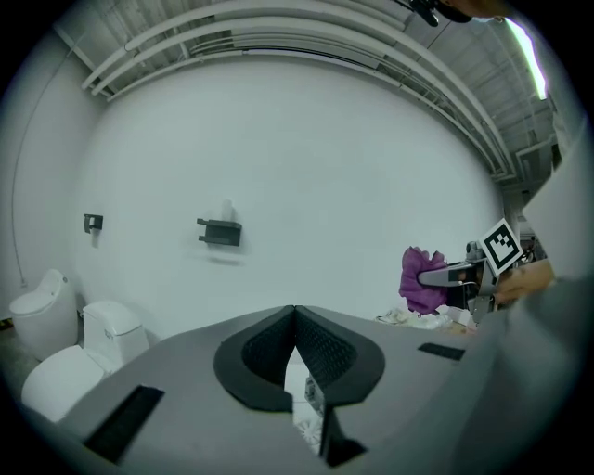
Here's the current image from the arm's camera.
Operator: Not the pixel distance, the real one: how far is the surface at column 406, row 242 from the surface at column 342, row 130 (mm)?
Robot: The distance is about 737 millimeters.
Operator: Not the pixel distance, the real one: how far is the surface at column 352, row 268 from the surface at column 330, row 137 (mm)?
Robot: The distance is about 692 millimeters.
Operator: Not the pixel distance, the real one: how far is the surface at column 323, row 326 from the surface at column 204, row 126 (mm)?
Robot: The distance is about 992 millimeters.
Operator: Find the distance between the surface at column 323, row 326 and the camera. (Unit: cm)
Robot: 7.1 centimeters or so.
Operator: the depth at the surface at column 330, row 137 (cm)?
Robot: Its depth is about 64.9 centimeters.
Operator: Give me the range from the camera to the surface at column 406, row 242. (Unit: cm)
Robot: 68.0 centimeters, roughly.
